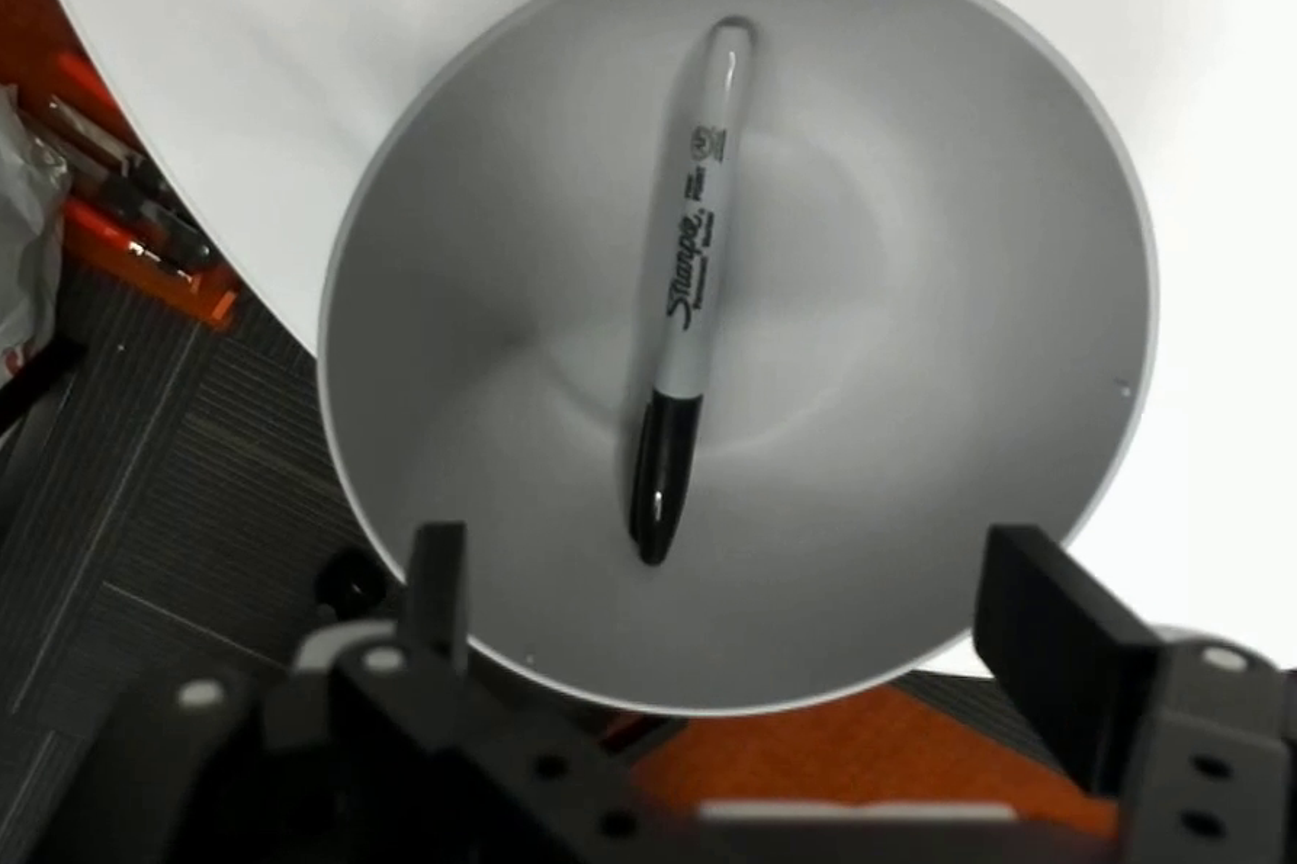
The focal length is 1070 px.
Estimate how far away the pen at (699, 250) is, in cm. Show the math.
True size ~ 13.1 cm
Endpoints: (647, 562), (739, 21)
Size in the image = sqrt((739 - 647)**2 + (562 - 21)**2) = 549 px
Depth = focal length * true size / size in the image = 1070 * 13.1 / 549 = 25.5 cm
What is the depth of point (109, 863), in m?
0.087
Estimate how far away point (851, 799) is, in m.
1.285
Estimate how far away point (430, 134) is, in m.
0.207
